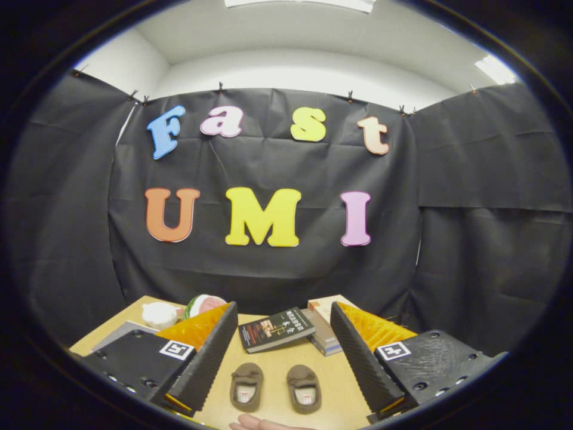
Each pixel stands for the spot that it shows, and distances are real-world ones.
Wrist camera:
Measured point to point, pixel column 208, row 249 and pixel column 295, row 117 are 0.913 m apart.
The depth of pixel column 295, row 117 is 0.938 m.
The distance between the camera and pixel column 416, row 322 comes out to 0.752 m.
